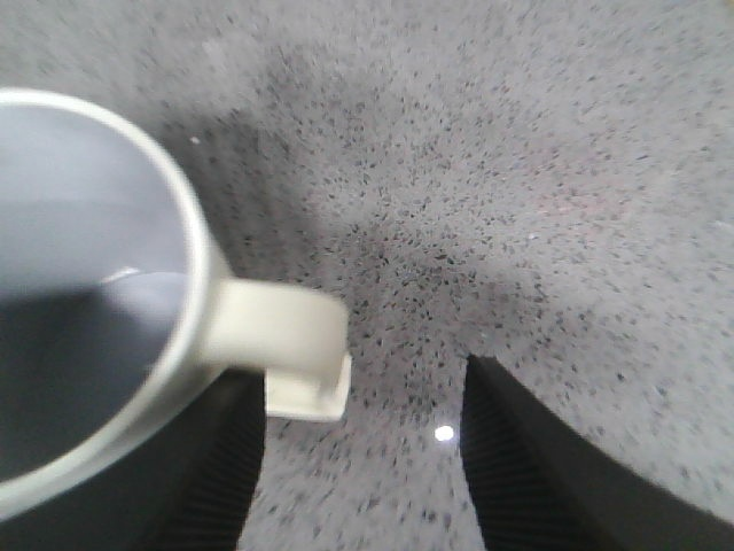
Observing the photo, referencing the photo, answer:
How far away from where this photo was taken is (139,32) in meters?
0.255

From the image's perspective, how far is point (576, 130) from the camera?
233 millimetres

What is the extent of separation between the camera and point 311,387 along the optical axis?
15.9 centimetres

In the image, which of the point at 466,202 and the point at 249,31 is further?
the point at 249,31

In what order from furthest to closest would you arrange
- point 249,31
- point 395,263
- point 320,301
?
point 249,31, point 395,263, point 320,301

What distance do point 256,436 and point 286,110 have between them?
170 millimetres

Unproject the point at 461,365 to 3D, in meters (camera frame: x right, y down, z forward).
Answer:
(0.034, 0.036, 0.198)

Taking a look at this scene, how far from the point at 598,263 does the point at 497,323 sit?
1.80 inches

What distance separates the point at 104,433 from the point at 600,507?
8.1 centimetres

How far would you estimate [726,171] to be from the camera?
22.6 centimetres

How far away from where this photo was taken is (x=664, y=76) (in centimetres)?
24.3

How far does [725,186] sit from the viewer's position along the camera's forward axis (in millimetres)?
224

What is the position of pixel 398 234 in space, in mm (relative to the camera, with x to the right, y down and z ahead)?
(14, -10, 216)

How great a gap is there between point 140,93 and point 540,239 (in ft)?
0.581

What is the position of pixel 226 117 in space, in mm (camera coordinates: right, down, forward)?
(-58, -61, 239)

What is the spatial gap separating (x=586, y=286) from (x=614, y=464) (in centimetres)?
14.2

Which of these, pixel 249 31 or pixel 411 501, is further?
pixel 249 31

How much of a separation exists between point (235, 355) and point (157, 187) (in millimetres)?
49

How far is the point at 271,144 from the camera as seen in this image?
233 mm

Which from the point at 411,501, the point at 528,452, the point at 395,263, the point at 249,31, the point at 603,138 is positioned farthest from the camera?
the point at 249,31

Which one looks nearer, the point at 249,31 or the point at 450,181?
the point at 450,181

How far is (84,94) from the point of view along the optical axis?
0.243 metres

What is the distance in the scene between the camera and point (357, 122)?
0.235 meters
